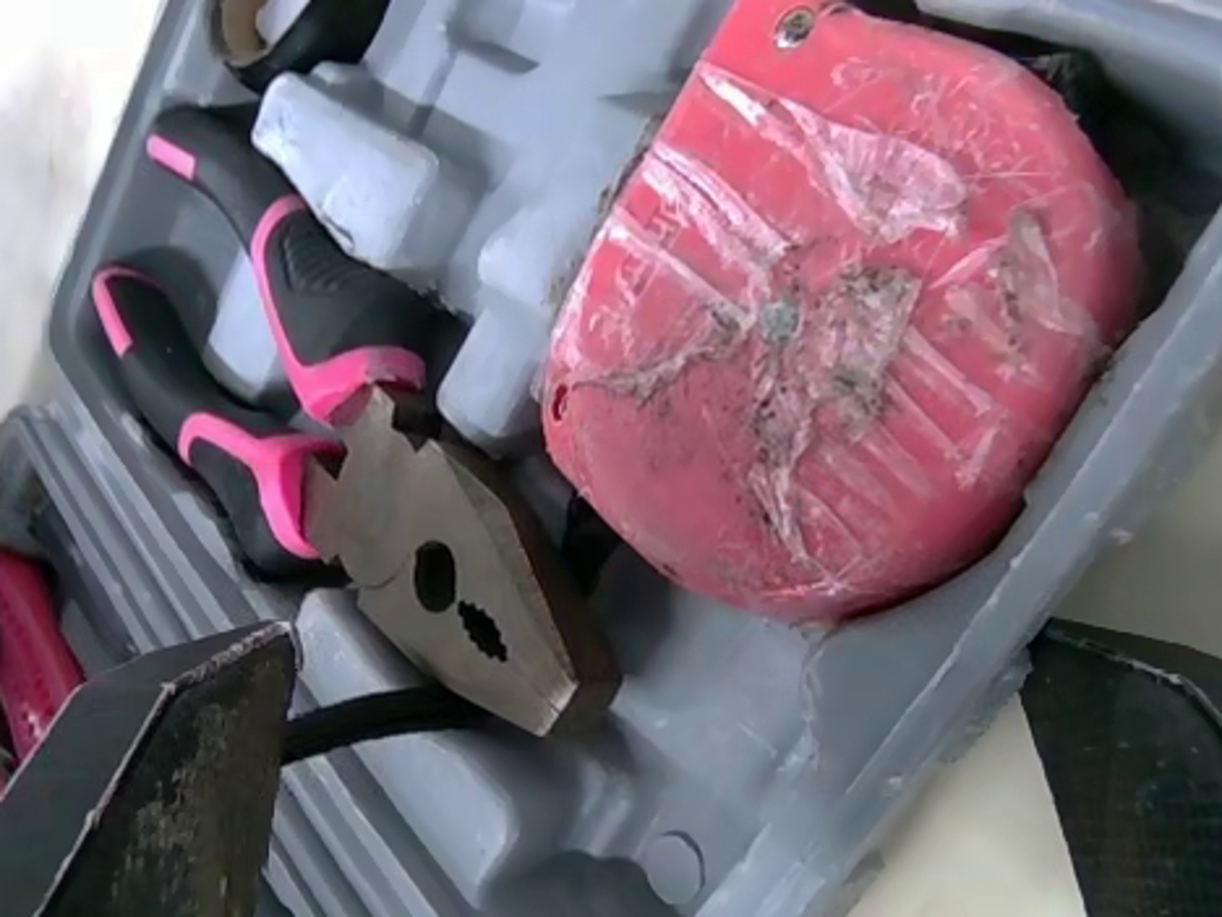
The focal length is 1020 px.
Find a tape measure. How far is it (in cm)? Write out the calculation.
Location: (842, 333)
Opposite edges: (682, 584), (997, 54)
Size in the image = √((997 − 682)² + (584 − 54)²) = 617 px
Physical size ≈ 5.3 cm
Depth = focal length × physical size / size in the image = 1020 × 5.3 / 617 = 8.8 cm
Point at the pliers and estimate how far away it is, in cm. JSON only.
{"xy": [369, 487], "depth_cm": 13.4}
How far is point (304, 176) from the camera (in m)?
0.150
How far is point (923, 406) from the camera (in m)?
0.088
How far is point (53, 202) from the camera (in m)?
0.274
